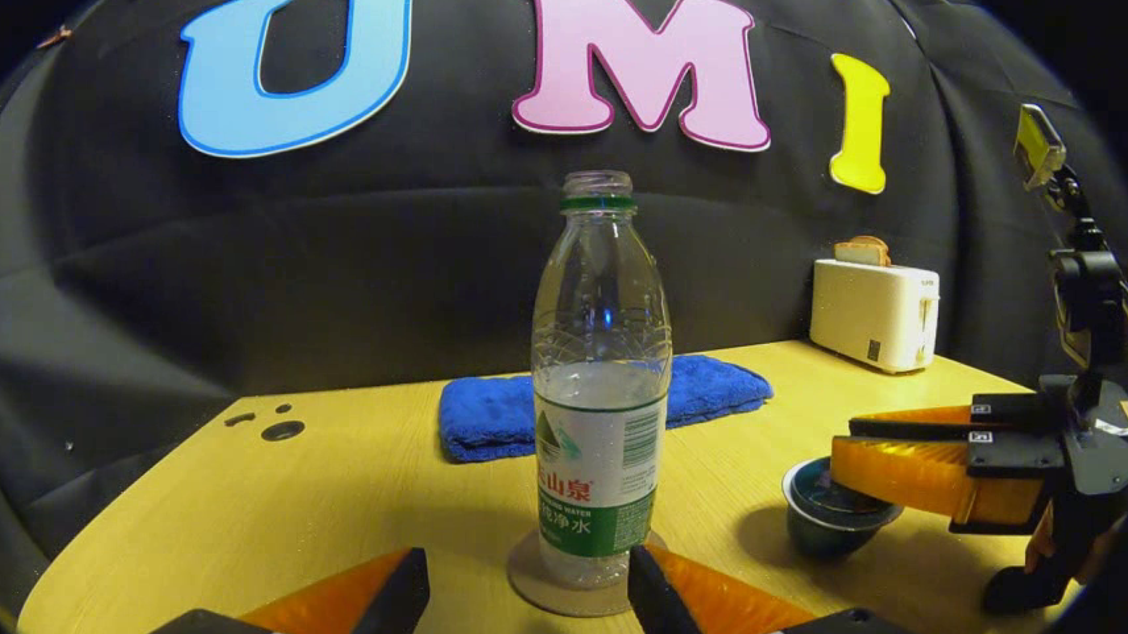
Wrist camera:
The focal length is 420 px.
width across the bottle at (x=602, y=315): 5.3cm
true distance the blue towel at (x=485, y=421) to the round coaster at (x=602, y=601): 22.0cm
